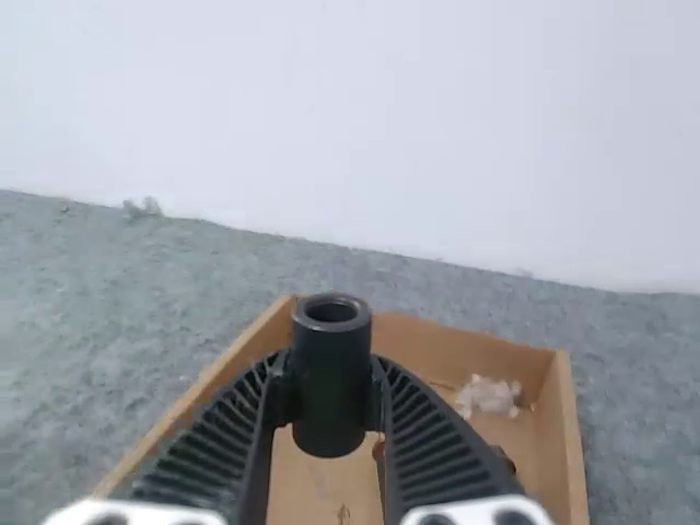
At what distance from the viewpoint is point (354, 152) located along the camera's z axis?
1.348 ft

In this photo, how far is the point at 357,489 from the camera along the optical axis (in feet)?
0.71

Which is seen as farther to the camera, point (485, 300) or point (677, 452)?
point (485, 300)

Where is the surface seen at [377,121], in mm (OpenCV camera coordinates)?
(14, -113, 394)

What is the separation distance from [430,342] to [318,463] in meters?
0.09

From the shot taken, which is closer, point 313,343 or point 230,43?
point 313,343

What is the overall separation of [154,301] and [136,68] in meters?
0.23

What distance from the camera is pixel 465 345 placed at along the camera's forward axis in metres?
0.26

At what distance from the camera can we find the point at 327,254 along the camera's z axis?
0.43 meters

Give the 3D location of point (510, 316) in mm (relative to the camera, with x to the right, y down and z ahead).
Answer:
(105, 38, 347)

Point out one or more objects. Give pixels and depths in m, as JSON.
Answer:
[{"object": "dark sleeve", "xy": [330, 329], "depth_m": 0.105}, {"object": "white scrap", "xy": [488, 392], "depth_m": 0.256}]

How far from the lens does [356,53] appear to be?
1.234 ft

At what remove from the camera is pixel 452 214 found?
1.333ft

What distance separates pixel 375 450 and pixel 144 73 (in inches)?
15.23

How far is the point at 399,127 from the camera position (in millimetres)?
390

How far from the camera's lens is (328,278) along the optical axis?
0.39 m

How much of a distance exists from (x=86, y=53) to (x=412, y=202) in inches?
12.88

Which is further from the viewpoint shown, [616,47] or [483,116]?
[483,116]
